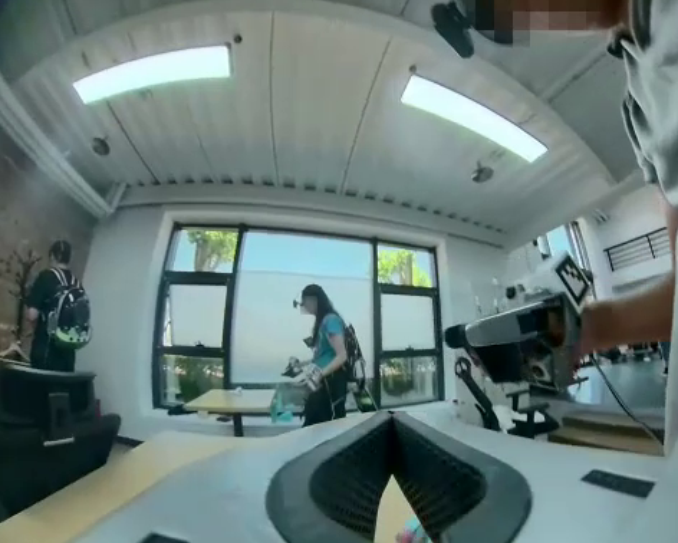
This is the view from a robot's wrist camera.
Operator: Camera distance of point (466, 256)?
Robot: 110.4 inches from the camera.
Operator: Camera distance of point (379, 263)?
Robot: 114.2 inches from the camera.
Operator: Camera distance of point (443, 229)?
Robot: 108.7 inches from the camera.
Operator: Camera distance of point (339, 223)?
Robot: 105.9 inches from the camera.
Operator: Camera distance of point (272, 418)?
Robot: 75.4 inches from the camera.
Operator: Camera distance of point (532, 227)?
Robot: 95.7 inches from the camera.
